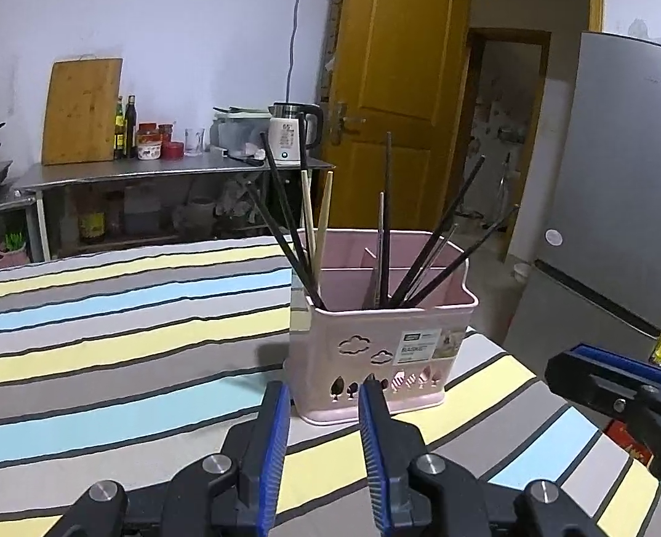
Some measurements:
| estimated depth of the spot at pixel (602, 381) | 11 cm. |
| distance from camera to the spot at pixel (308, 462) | 26 cm. |
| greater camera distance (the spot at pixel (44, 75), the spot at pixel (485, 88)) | The spot at pixel (485, 88). |
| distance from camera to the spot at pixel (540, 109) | 245 cm. |
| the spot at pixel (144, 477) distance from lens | 22 cm. |
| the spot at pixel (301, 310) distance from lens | 29 cm. |
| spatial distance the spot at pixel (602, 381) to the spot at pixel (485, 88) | 390 cm. |
